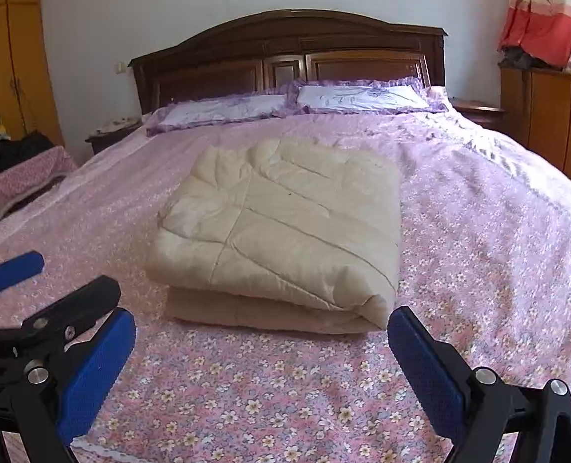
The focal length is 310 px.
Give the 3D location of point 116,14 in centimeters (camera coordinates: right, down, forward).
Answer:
(-117.7, -157.1, 155.0)

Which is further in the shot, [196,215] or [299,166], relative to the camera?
[299,166]

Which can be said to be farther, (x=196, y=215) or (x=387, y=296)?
(x=196, y=215)

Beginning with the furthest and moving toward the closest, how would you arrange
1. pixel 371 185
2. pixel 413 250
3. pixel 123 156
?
pixel 123 156, pixel 413 250, pixel 371 185

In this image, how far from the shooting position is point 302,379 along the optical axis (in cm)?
19.2

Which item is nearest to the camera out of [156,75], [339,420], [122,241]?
[339,420]

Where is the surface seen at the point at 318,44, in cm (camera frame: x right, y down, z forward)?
(22.0, -112.9, 161.9)

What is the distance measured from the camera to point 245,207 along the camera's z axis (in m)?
0.237

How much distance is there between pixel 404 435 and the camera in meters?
0.143

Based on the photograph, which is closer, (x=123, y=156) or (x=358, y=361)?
(x=358, y=361)

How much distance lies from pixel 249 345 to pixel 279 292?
0.217 ft

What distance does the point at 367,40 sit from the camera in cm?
157.5

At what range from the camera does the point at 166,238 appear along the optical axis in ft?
0.710

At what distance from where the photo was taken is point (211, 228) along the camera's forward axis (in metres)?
0.220

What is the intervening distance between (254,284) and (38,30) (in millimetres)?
2913

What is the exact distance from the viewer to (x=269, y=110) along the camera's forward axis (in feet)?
4.491

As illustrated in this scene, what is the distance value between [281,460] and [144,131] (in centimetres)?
155.9

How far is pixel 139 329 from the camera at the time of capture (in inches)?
9.50

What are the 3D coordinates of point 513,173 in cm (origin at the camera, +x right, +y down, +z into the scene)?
(51.0, -12.5, 53.9)

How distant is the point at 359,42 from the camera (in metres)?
1.586

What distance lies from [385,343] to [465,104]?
6.240 feet

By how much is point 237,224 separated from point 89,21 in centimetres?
251.1

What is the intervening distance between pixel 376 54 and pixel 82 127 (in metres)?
2.250
